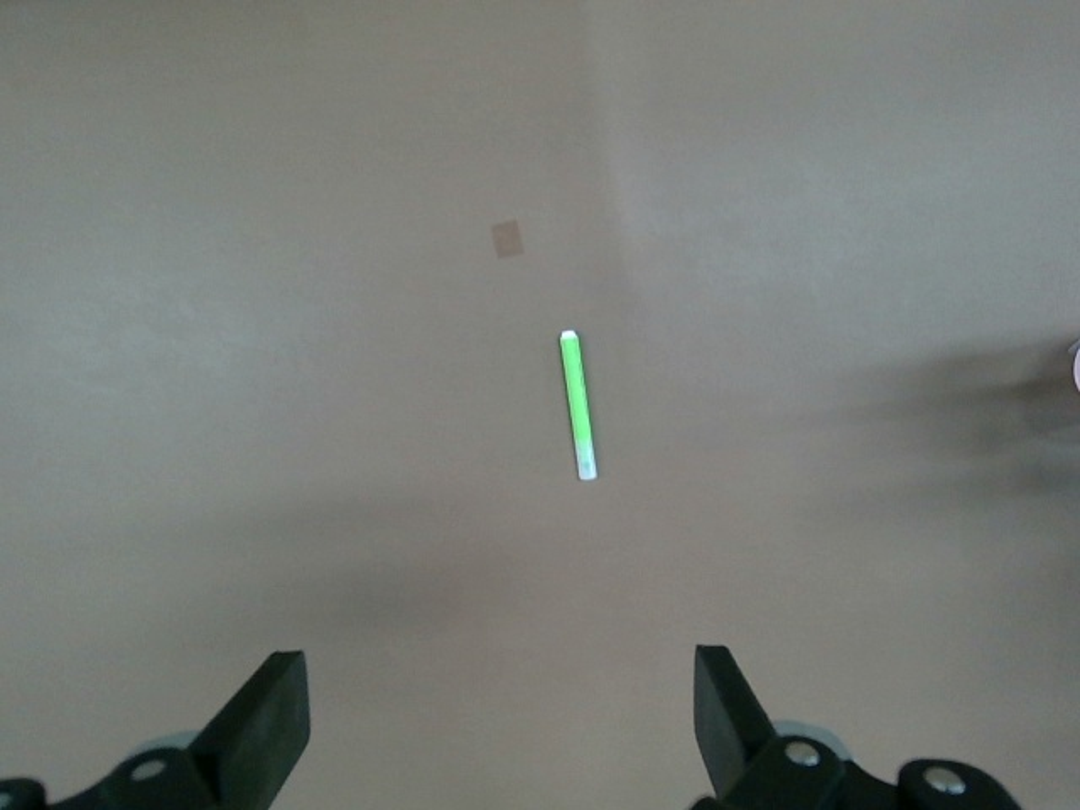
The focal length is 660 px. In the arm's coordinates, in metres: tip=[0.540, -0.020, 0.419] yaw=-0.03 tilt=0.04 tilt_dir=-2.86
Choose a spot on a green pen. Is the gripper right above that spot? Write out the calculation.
Green pen: pixel (567, 341)
Spot straight below the gripper: (550, 434)
Error right in the picture: about 0.017 m
Error up in the picture: about 0.084 m
Picture right, in the arm's axes = (cos(yaw), sin(yaw)) = (cos(-0.03), sin(-0.03)) = (1.000, -0.030)
Picture up, in the arm's axes = (-sin(yaw), cos(yaw)) = (0.030, 1.000)
Move = error right * picture right + error up * picture up = 0.017 * (1.000, -0.030) + 0.084 * (0.030, 1.000) = (0.020, 0.083) m
Target = tip + move = (0.540, -0.020) + (0.020, 0.083) = (0.560, 0.063) m
Length of the move = sqrt(0.020^2 + 0.083^2) = 0.085 m
Lined up (within 0.02 m)? 0.085 >= 0.02, so no
